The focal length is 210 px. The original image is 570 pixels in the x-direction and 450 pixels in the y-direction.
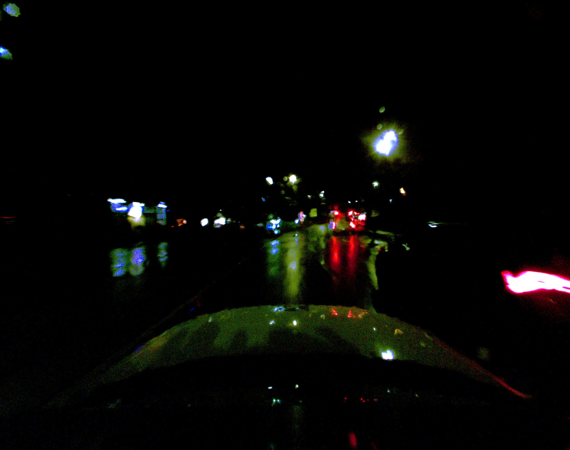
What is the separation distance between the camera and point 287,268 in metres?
7.21

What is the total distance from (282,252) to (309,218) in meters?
66.8

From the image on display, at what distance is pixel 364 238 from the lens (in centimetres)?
2278

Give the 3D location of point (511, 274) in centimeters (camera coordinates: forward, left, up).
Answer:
(205, -214, -48)

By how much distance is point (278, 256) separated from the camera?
9.40 meters

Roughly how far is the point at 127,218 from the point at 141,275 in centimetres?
3831

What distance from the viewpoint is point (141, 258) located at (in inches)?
363

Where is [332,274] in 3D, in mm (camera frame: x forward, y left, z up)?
(6297, -1274, -1488)

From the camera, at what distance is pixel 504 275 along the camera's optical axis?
212cm

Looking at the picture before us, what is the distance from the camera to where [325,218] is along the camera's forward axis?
249ft

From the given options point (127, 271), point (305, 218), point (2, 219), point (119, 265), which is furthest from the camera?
point (305, 218)

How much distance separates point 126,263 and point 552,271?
417 inches

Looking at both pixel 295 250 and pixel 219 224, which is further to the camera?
pixel 219 224

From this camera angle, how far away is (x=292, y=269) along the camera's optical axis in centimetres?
701

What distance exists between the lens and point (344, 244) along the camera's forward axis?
1101 inches

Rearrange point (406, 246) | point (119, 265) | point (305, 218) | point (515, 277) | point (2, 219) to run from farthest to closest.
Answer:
point (305, 218) → point (2, 219) → point (119, 265) → point (406, 246) → point (515, 277)

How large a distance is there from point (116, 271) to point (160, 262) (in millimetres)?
1723

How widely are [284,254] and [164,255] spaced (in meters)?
5.72

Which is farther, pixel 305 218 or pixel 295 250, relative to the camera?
pixel 305 218

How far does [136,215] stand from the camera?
38205mm

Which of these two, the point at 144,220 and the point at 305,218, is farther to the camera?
the point at 305,218

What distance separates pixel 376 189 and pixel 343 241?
7.85 metres

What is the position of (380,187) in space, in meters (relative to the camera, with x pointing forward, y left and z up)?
(23.28, -9.94, 3.86)
